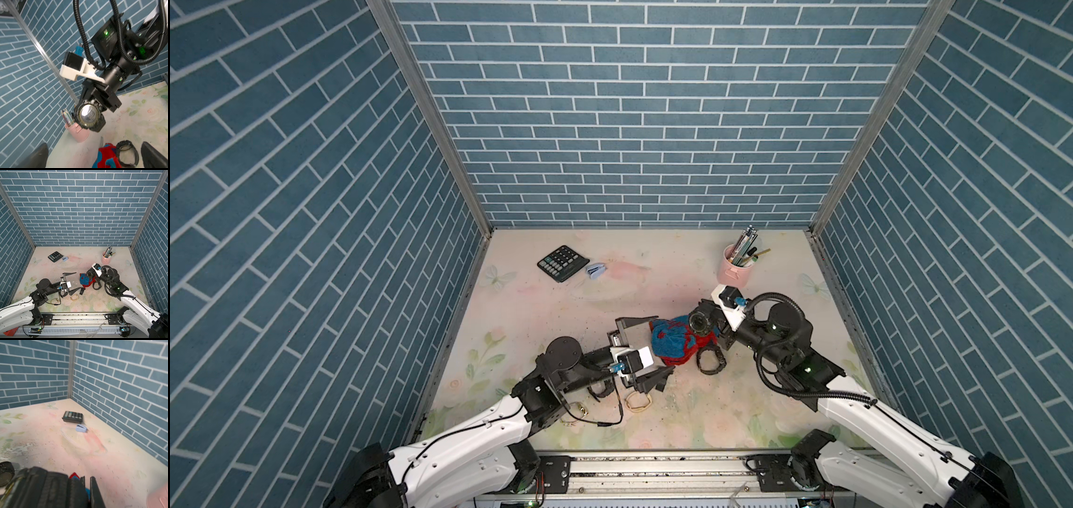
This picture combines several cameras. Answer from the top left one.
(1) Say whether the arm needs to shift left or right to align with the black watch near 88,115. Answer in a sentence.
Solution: With the gripper as reference, the black watch near 88,115 sits to the left.
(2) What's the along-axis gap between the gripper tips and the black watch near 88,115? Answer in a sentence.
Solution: Depth-wise, along the approach, the black watch near 88,115 lies in front of the fingers by 81 millimetres.
